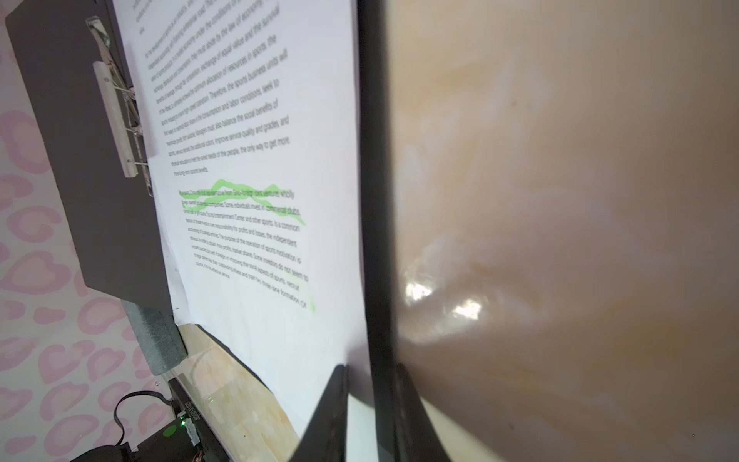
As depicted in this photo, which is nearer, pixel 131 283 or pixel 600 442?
pixel 600 442

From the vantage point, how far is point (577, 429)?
0.064 metres

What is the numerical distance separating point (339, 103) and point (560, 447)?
0.346 feet

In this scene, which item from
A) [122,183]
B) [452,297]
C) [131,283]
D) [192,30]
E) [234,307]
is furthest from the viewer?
[131,283]

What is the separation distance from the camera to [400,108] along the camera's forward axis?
0.069 m

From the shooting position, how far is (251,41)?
9.2 cm

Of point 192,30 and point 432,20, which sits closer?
point 432,20

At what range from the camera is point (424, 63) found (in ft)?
0.207

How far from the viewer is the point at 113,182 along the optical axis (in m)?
0.241

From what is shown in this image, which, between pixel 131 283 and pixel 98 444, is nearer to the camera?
pixel 131 283

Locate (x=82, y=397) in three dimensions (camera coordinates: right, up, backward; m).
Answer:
(-0.578, -0.316, -0.524)

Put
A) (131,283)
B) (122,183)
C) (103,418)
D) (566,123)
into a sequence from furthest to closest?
(103,418), (131,283), (122,183), (566,123)

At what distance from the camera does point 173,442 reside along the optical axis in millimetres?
357

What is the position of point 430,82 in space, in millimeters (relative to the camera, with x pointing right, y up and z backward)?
(16, 34, -64)

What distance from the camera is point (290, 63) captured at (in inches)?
3.24

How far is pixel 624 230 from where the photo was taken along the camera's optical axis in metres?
0.050

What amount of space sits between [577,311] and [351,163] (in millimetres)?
66

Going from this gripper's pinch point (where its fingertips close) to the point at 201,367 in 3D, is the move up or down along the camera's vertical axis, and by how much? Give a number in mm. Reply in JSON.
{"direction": "down", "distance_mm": 99}

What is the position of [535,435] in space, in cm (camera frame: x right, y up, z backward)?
(4.6, -5.2, -7.1)

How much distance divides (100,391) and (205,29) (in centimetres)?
76.9

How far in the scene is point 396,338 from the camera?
3.67 inches

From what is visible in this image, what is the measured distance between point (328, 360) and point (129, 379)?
745mm

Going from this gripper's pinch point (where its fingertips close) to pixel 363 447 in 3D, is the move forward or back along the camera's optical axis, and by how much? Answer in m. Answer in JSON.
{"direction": "forward", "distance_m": 0.018}

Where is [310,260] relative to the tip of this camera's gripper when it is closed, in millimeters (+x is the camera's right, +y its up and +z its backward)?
(-21, 40, -7)

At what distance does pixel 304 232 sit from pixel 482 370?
72 millimetres

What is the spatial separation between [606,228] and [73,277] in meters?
0.750

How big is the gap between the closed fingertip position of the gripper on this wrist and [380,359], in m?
0.010
